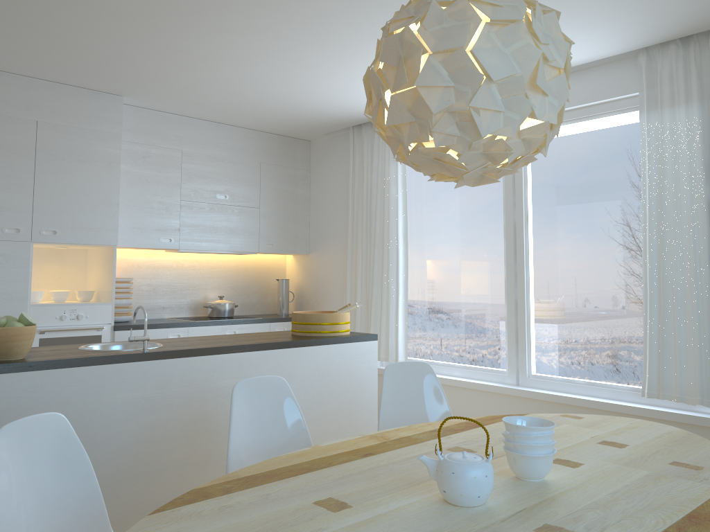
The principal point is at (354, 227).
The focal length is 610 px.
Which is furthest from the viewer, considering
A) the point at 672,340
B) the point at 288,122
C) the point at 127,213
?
the point at 288,122

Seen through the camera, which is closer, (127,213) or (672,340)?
(672,340)

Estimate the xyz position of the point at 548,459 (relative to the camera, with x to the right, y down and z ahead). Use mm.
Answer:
(540, 650, 1716)

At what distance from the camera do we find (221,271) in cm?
588

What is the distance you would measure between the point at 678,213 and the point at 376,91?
248 centimetres

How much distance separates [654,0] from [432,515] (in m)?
2.78

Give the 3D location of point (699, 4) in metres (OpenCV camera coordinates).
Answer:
(1.76, -1.14, 3.13)

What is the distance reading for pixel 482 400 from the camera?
4.52 m

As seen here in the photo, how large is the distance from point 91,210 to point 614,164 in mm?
3675

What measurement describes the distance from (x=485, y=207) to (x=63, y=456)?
3.55m

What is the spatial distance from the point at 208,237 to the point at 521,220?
2.66 meters

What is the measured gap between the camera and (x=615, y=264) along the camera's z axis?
3953mm

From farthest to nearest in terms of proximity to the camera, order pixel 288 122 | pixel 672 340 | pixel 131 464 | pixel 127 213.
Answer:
pixel 288 122, pixel 127 213, pixel 672 340, pixel 131 464

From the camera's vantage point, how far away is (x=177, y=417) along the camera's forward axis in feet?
9.74

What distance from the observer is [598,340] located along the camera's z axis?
4.01 metres

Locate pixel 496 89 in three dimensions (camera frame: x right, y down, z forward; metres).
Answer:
(0.38, -0.37, 1.64)

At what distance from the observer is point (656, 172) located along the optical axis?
3.68 metres

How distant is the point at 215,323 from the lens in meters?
5.15

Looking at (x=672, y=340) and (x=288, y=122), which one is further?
(x=288, y=122)

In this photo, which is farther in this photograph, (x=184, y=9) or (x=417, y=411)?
(x=184, y=9)

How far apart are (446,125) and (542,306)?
2.95 m

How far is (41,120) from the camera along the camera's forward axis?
4316mm

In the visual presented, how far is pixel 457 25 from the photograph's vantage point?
1663mm
